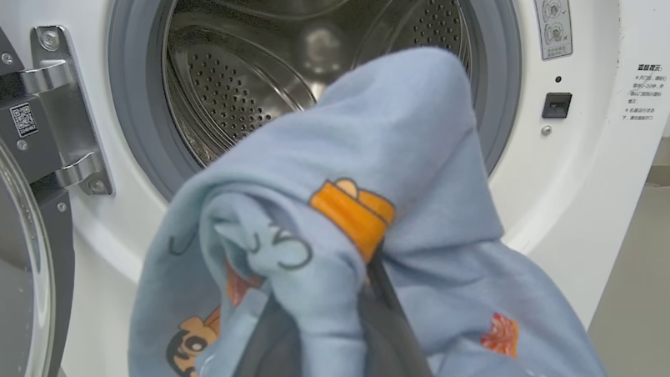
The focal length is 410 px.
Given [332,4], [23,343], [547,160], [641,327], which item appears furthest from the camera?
[641,327]

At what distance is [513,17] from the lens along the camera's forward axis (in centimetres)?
29.1

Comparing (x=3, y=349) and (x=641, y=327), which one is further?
(x=641, y=327)

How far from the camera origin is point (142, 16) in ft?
0.916

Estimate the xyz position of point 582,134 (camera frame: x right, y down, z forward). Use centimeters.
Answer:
(20.6, -4.4, 33.3)

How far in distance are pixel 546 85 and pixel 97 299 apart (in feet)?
1.424

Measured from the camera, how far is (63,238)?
0.296 m

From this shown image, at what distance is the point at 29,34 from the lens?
0.276m

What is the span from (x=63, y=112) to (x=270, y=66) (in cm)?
35.1

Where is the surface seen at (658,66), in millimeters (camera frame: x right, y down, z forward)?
(247, -93, 296)

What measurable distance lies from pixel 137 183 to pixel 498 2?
0.318 m

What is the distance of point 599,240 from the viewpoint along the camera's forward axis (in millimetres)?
374

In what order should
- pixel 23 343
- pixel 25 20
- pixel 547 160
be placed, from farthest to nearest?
pixel 547 160 > pixel 25 20 > pixel 23 343

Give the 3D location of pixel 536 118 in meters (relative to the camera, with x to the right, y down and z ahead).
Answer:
(0.167, -0.057, 0.332)

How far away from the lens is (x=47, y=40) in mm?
279

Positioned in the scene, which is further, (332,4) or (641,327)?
(641,327)

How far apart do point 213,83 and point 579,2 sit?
18.50 inches

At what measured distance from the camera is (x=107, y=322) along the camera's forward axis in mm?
394

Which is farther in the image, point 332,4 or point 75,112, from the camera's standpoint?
point 332,4

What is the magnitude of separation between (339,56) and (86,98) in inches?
14.75

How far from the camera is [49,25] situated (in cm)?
27.7

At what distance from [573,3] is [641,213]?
97.0 centimetres

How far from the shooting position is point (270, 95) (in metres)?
0.624
